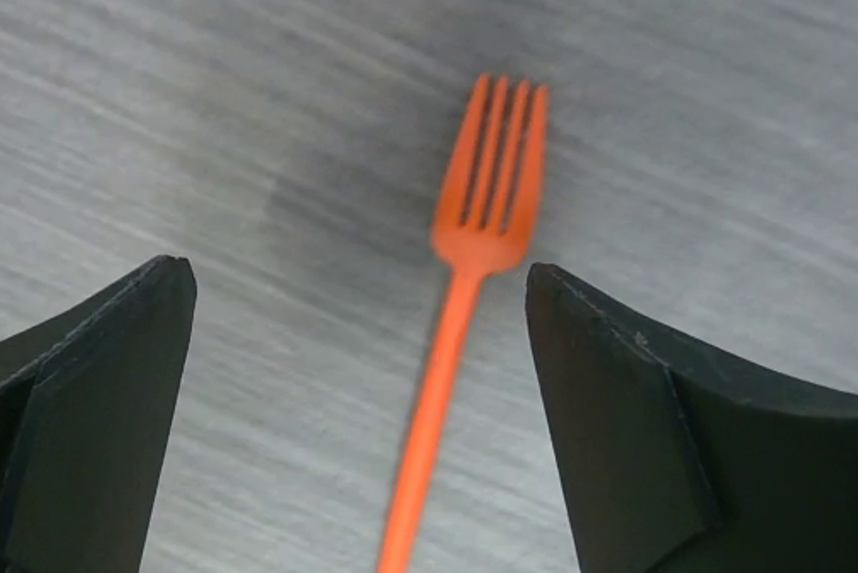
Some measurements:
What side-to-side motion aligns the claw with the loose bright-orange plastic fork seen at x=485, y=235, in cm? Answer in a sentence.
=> Taken left-right from the claw, the loose bright-orange plastic fork seen at x=485, y=235 is located 3.0 cm to the right.
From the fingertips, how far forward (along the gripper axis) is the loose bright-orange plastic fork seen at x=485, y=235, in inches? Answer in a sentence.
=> Looking down the gripper's axis, the fingertips are behind the loose bright-orange plastic fork seen at x=485, y=235 by 0.5 in.
